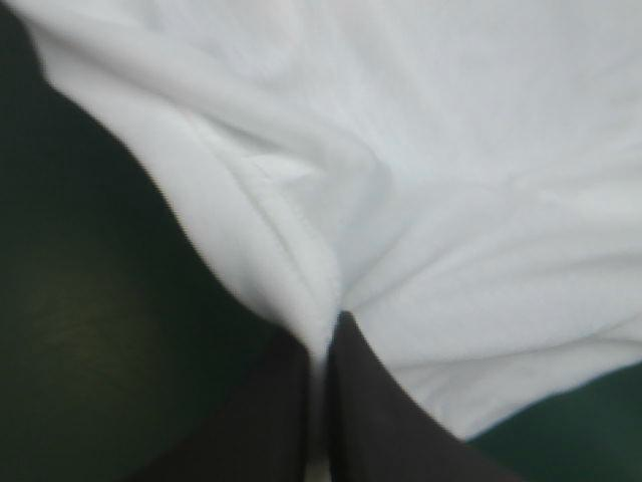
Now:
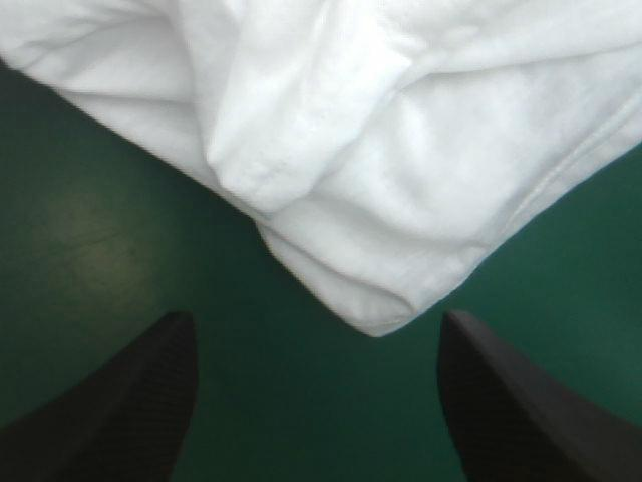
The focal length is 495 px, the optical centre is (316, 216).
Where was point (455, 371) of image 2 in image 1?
on the gripper
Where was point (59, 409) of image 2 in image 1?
on the gripper
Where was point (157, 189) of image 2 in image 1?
[174, 270]
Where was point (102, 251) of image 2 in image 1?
[129, 321]
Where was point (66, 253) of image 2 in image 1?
[101, 323]
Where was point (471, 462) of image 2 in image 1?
on the gripper
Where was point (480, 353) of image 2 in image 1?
on the gripper
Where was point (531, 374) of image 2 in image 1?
on the gripper
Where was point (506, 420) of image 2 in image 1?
on the gripper
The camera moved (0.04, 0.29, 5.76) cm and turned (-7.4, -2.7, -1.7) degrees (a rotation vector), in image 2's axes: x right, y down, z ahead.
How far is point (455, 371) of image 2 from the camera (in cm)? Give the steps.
Match in image 1: it moves with the camera, so can't triangulate
Depth ~ 10.7 cm
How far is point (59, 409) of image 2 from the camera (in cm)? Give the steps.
Match in image 1: it moves with the camera, so can't triangulate
Depth ~ 7.6 cm
